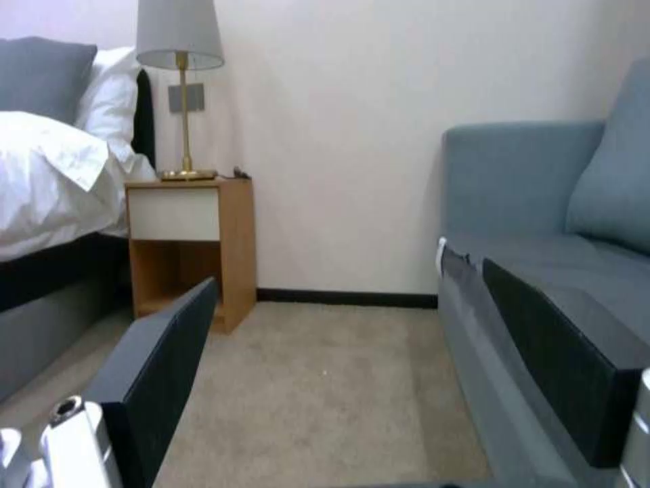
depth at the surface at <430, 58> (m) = 1.335
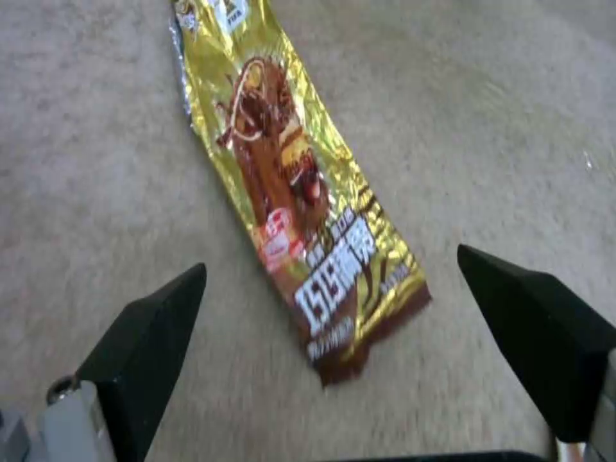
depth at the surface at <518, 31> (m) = 0.331
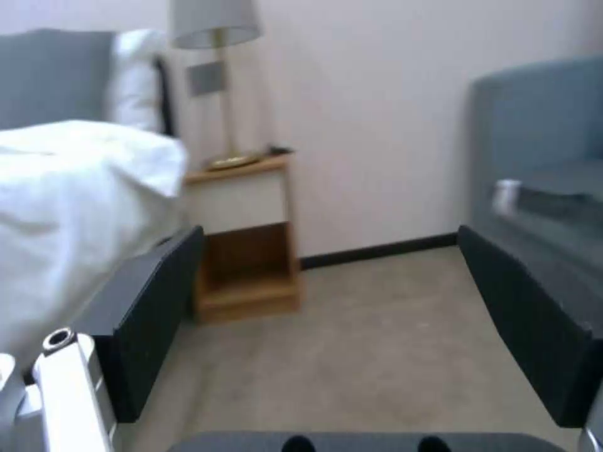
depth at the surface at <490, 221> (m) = 1.250
